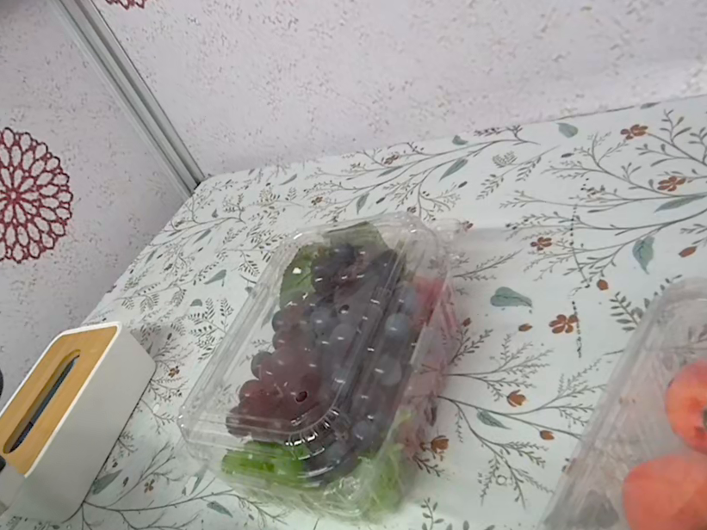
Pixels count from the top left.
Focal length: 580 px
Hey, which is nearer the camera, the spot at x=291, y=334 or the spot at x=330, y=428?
It's the spot at x=330, y=428.
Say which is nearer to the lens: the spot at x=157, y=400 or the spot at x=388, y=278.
Going with the spot at x=388, y=278.
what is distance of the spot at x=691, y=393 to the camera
11.6 in, roughly.
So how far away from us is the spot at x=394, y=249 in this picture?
I'd estimate 15.9 in.
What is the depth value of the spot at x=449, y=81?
The depth is 25.6 in.
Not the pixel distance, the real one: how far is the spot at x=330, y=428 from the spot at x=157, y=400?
Looks like 11.5 in.
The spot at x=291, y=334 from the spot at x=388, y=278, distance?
My estimate is 3.3 in.
